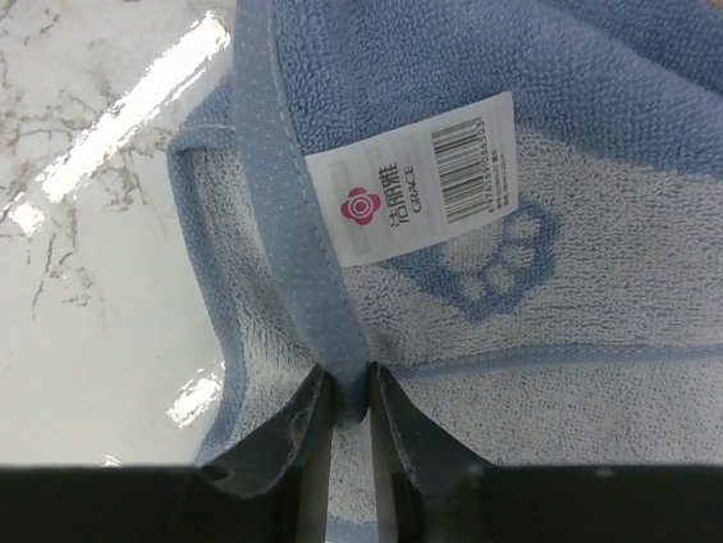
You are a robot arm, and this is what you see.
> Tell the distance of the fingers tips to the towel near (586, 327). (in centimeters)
About 7.1 cm
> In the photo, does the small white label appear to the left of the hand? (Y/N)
N
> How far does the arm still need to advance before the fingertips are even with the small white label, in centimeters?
About 2.5 cm
